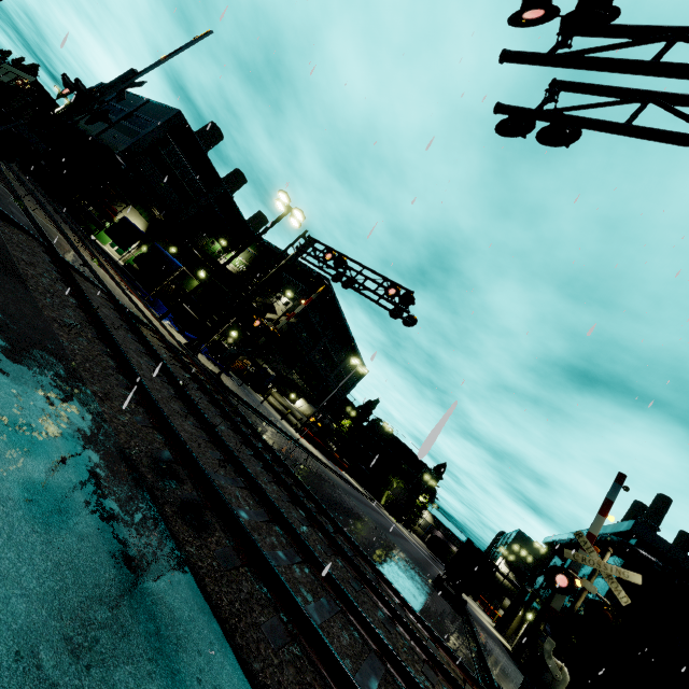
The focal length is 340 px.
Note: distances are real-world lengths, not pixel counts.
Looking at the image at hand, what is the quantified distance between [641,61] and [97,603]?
26.5 feet

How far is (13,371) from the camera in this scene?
3.85 metres

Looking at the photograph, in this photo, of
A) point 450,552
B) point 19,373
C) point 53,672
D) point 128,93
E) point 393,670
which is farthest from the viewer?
point 450,552

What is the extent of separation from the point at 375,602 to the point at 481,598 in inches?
2656

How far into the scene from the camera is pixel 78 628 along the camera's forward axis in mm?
2123

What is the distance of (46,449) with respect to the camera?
10.6ft

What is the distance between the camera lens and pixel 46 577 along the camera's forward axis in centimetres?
223

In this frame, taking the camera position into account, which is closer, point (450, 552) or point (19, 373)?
point (19, 373)

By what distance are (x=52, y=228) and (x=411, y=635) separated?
18.1 metres

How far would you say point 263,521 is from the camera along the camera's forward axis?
6035 millimetres

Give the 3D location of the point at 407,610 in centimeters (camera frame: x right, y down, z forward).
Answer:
(161, 680, 879)

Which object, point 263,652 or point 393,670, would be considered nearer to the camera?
point 263,652

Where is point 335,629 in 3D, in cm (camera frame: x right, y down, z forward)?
(-13, 397, 481)

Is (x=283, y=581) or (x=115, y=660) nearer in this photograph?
(x=115, y=660)

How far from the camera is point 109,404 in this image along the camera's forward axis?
16.7 ft

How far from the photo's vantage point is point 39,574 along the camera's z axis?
2205mm

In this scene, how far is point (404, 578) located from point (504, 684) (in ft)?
14.8

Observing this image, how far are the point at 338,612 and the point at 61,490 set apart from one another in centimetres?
438

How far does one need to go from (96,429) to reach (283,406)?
38583mm

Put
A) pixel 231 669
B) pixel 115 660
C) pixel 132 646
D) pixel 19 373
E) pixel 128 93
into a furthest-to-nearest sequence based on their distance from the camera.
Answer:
pixel 128 93 > pixel 19 373 > pixel 231 669 > pixel 132 646 > pixel 115 660

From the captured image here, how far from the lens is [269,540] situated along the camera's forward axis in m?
5.57

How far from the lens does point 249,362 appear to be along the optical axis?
117 feet

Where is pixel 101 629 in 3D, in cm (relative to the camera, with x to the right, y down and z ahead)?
(-158, 185, 224)
